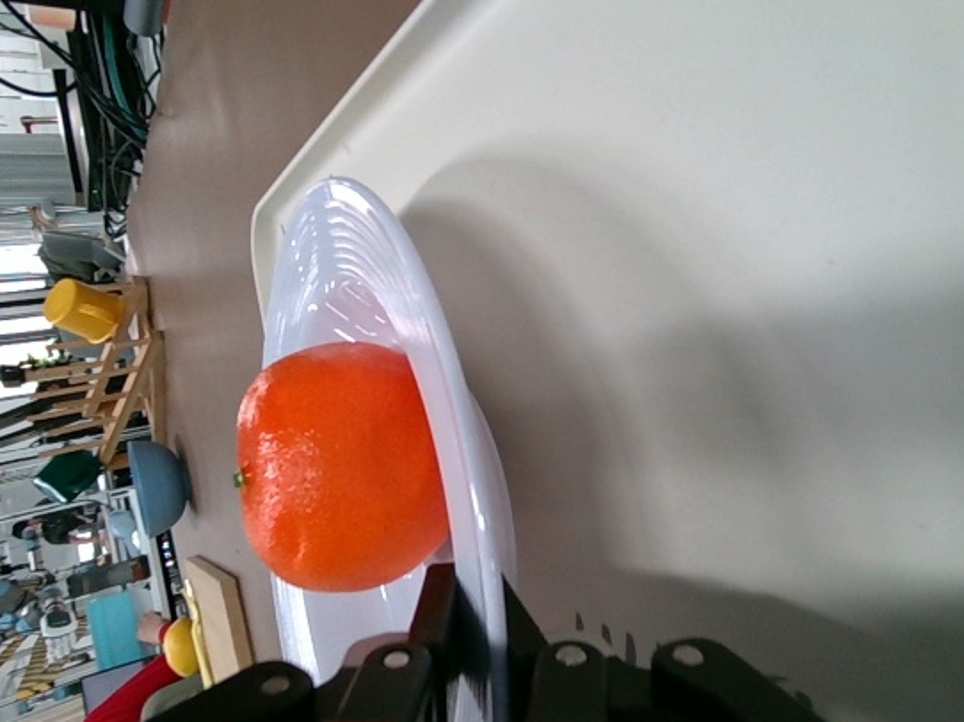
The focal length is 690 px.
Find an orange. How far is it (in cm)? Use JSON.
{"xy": [342, 482], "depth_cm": 16.8}
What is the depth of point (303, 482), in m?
0.17
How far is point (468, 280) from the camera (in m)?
0.22
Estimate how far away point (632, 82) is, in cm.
14.9
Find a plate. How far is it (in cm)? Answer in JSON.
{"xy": [349, 278], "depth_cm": 21.2}
